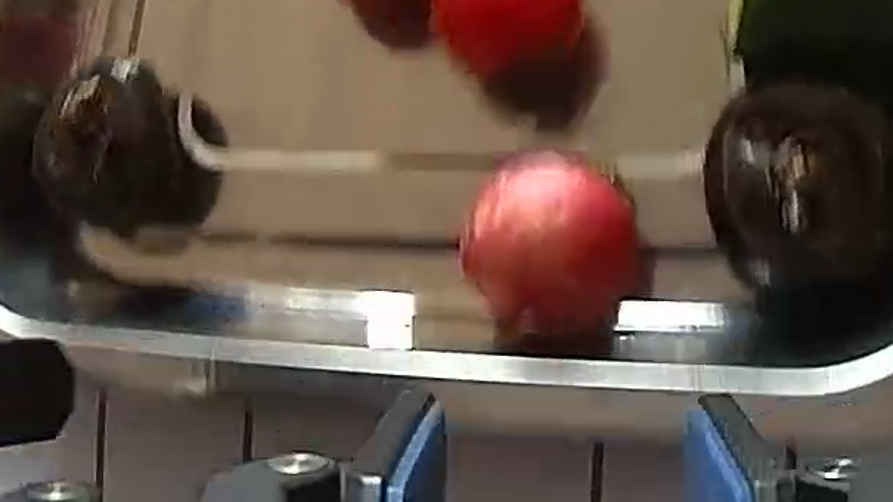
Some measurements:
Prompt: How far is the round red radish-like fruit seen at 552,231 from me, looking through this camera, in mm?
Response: 211 millimetres

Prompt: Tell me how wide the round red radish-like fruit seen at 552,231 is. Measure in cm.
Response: 3.5 centimetres

